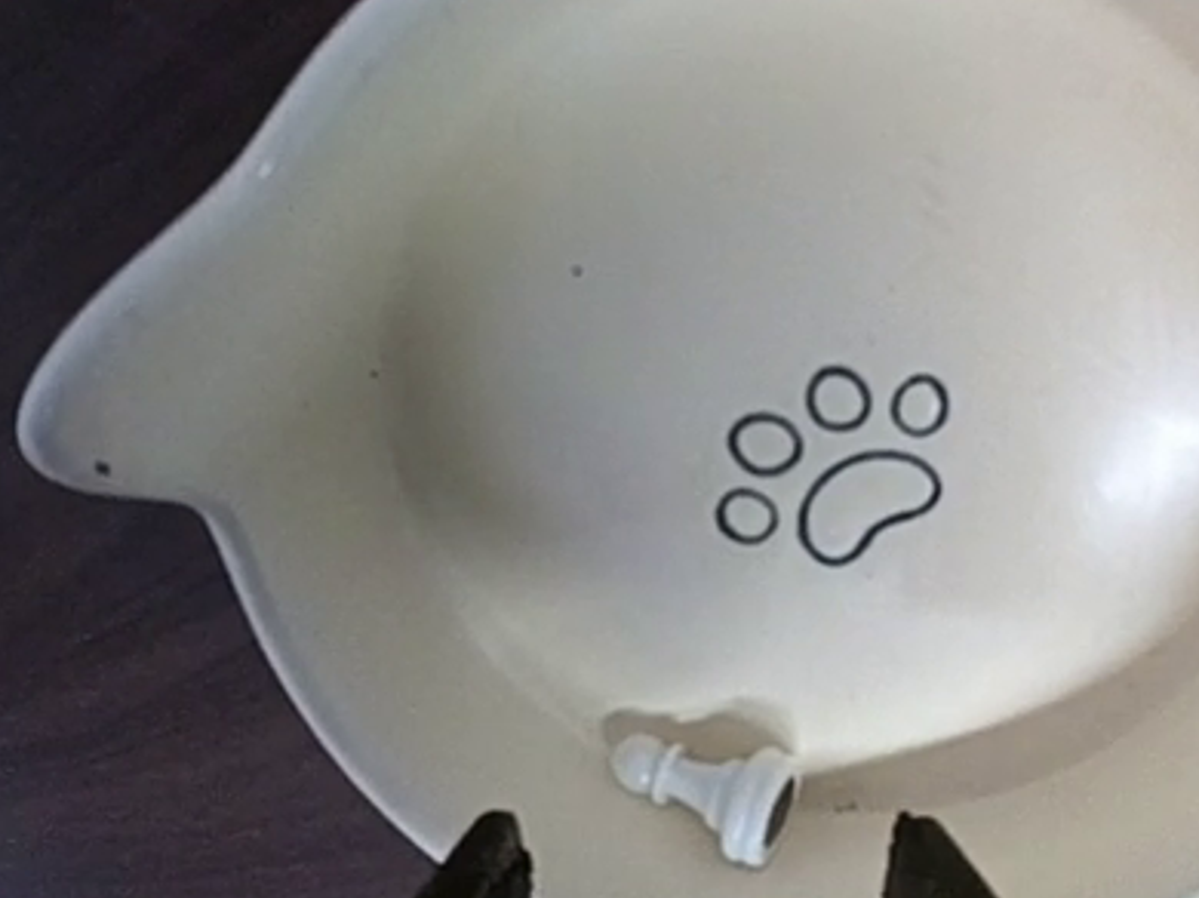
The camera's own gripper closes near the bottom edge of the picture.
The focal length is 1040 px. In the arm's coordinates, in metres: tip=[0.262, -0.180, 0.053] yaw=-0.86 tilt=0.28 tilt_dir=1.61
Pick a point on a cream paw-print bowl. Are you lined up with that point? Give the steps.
Cream paw-print bowl: at (837, 296)
Spot straight below the gripper: (770, 679)
Offset right in the picture ≈ 0.006 m
Offset up in the picture ≈ 0.050 m
Picture right, in the arm's axes = (cos(yaw), sin(yaw)) = (cos(-0.86), sin(-0.86)) = (0.652, -0.758)
Picture up, in the arm's axes = (-sin(yaw), cos(yaw)) = (0.758, 0.652)
Move = offset right × picture right + offset up × picture up = 0.006 × (0.652, -0.758) + 0.050 × (0.758, 0.652) = (0.042, 0.028) m
Target = tip + move = (0.262, -0.180) + (0.042, 0.028) = (0.304, -0.152) m
Distance to move = √(0.042² + 0.028²) = 0.050 m
Lined up (within 0.02 m)? 0.050 ≥ 0.02, so no
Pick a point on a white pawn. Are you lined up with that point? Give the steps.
White pawn: at (742, 798)
Spot straight below the gripper: (770, 679)
Offset right in the picture ≈ -0.002 m
Offset up in the picture ≈ -0.013 m
Picture right, in the arm's axes = (cos(yaw), sin(yaw)) = (cos(-0.86), sin(-0.86)) = (0.652, -0.758)
Picture up, in the arm's axes = (-sin(yaw), cos(yaw)) = (0.758, 0.652)
Move = offset right × picture right + offset up × picture up = -0.002 × (0.652, -0.758) + (-0.013) × (0.758, 0.652) = (-0.011, -0.007) m
Target = tip + move = (0.262, -0.180) + (-0.011, -0.007) = (0.251, -0.187) m
Distance to move = √((-0.011)² + (-0.007)²) = 0.013 m
Lined up (within 0.02 m)? 0.013 < 0.02, so yes
